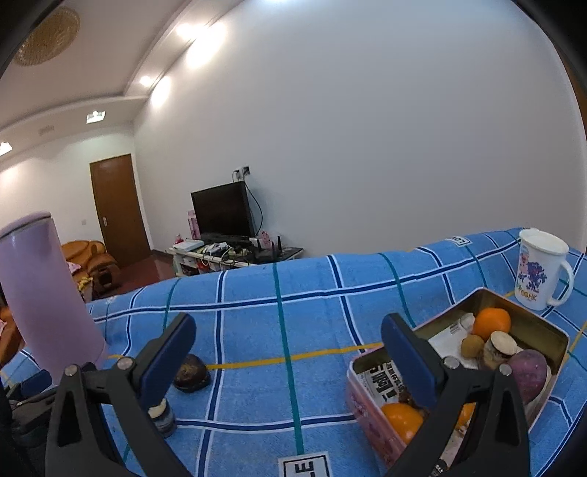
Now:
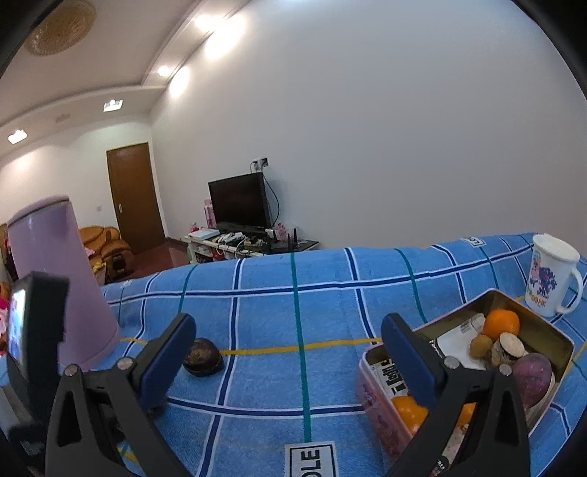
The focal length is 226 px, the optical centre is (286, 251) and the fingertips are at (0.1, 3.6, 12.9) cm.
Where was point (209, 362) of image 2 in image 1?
[196, 377]
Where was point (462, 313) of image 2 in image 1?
[451, 314]
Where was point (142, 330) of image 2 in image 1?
[129, 346]
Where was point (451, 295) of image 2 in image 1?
[438, 297]
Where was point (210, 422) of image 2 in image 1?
[200, 438]
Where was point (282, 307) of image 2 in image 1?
[266, 318]
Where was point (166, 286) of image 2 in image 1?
[150, 301]
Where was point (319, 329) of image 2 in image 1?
[305, 339]
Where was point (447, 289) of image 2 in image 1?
[434, 291]
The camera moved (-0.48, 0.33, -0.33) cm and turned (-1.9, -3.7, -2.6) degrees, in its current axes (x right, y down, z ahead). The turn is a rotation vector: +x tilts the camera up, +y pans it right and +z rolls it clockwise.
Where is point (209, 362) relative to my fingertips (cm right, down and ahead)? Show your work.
Same point in image 1: (196, 377)
Lens distortion: too large to triangulate
Depth ≈ 19.8 cm
Right of the camera ≈ -7.8 cm
Down from the camera ≈ 11.2 cm
Offset = (right, down, depth) − fingertips = (-7.8, 11.2, 19.8) − (0.1, 3.6, 12.9) = (-7.9, 7.6, 6.9) cm
Between the fingers? no
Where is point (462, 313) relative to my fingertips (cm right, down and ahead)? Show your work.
Same point in image 1: (451, 314)
Lens distortion: too large to triangulate
Depth ≈ 17.7 cm
Right of the camera ≈ 18.5 cm
Down from the camera ≈ 6.5 cm
Offset = (right, down, depth) − fingertips = (18.5, 6.5, 17.7) − (0.1, 3.6, 12.9) = (18.4, 2.9, 4.8) cm
Between the fingers? no
